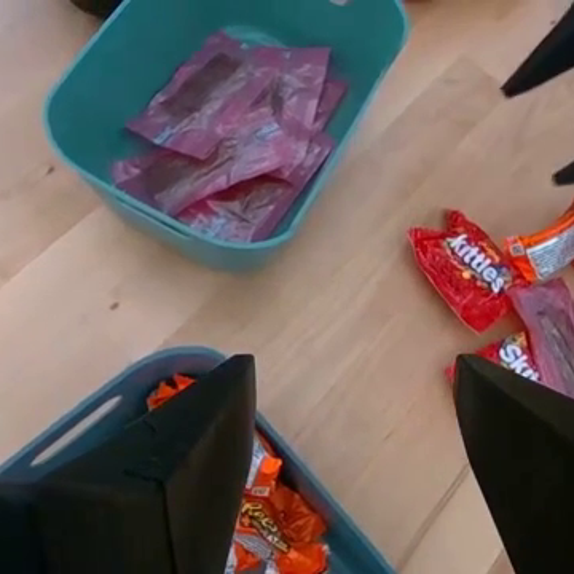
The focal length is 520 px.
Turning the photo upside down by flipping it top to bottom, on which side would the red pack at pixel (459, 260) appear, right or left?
right
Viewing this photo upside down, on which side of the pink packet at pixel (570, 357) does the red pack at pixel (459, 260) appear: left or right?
right
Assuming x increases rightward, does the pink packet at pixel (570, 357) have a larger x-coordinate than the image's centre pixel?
yes
